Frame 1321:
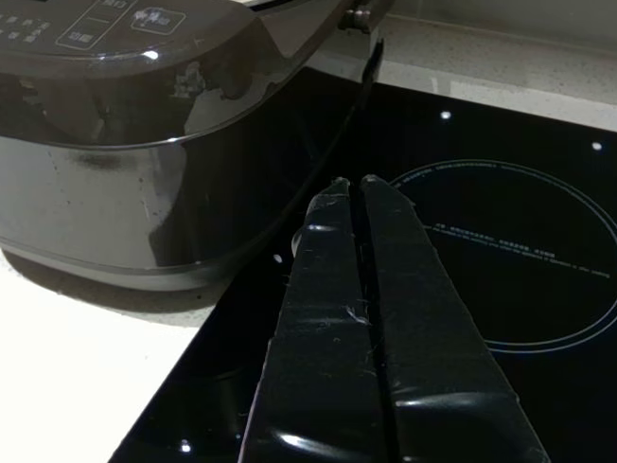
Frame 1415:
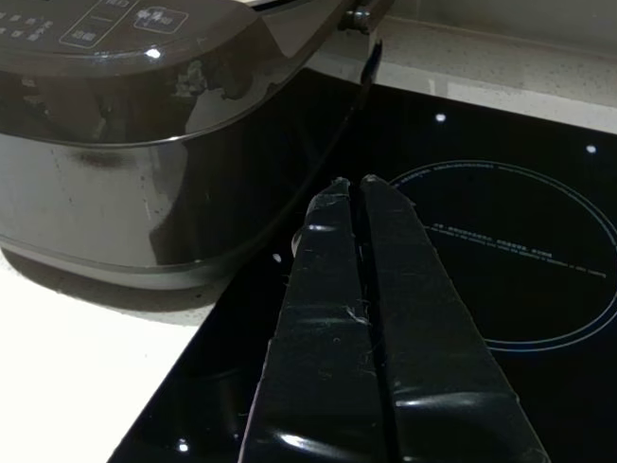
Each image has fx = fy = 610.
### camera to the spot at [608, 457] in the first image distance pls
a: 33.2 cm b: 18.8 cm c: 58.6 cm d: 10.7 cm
a

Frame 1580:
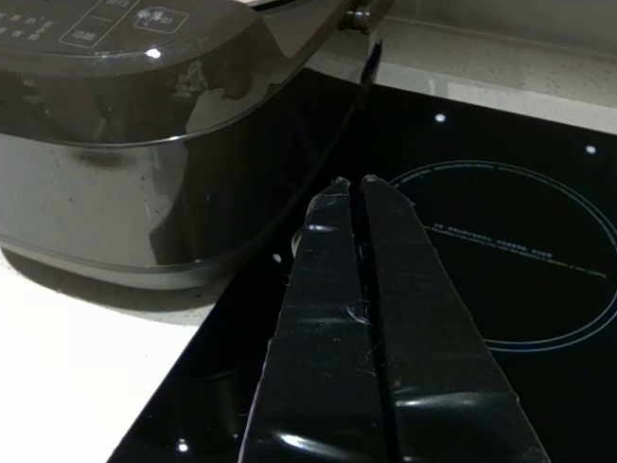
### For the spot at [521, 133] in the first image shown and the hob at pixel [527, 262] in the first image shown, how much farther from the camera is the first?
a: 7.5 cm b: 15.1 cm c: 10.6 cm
c

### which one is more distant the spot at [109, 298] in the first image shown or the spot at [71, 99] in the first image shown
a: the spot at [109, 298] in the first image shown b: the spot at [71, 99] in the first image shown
a

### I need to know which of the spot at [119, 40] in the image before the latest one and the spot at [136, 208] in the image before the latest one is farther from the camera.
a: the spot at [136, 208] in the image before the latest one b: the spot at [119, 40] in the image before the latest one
a

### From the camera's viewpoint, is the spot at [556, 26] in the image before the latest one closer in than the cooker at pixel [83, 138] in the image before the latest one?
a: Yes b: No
b

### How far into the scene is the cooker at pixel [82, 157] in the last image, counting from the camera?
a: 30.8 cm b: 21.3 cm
a

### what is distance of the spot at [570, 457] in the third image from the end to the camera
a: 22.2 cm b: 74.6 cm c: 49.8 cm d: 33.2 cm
d

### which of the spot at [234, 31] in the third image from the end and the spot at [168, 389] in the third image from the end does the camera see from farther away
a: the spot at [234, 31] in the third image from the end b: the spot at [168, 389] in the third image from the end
b

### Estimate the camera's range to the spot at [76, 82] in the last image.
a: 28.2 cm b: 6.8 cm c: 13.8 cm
a

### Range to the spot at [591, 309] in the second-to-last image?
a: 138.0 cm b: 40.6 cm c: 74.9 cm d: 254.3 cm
b

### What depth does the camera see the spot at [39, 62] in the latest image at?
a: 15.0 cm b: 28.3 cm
b

